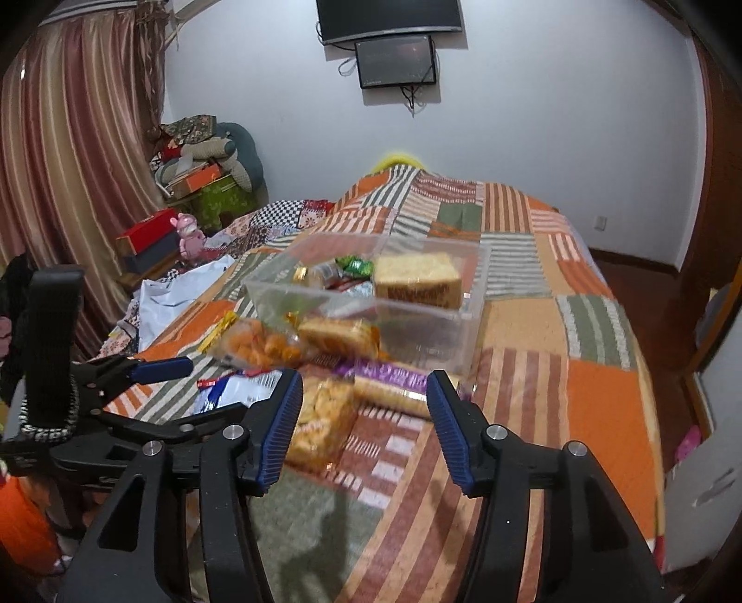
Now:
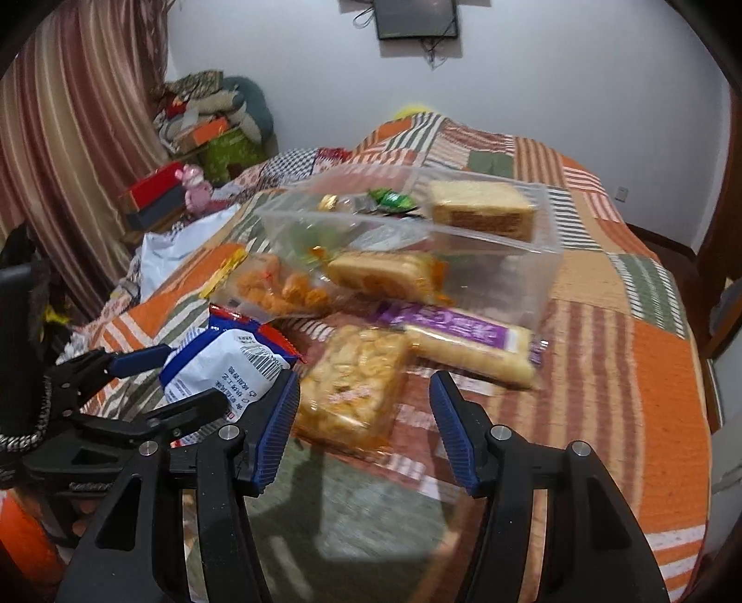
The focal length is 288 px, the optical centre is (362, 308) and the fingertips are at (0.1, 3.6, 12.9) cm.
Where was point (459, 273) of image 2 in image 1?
[401, 333]
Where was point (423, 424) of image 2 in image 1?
[364, 451]
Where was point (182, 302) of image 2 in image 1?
[183, 352]
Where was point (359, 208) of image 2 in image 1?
[327, 275]
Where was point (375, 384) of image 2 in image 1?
[325, 421]
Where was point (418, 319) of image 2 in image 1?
[365, 372]
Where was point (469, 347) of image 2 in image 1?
[403, 394]
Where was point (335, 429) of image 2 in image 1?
[296, 451]
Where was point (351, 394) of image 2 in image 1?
[308, 427]
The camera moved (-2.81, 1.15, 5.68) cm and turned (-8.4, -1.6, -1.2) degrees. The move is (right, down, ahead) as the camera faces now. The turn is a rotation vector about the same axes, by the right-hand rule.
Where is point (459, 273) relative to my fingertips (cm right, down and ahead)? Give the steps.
Match in image 1: (401, 333)
Lens distortion: too large to triangulate
Estimated depth ≈ 18.7 cm
Right of the camera ≈ 6.6 cm
Down from the camera ≈ -2.4 cm
From the fingertips = (right, down, depth) - fingertips = (6.6, -2.4, 18.7) - (0.1, 3.6, 12.9) = (6.5, -6.0, 5.8) cm
Between the fingers? no
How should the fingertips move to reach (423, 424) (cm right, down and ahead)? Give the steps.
Match in image 1: (364, 451)
Lens distortion: too large to triangulate
Estimated depth ≈ 14.6 cm
Right of the camera ≈ 3.3 cm
Down from the camera ≈ 6.4 cm
From the fingertips = (right, down, depth) - fingertips = (3.3, 6.4, 14.6) - (0.1, 3.6, 12.9) = (3.2, 2.8, 1.7) cm
Between the fingers? no
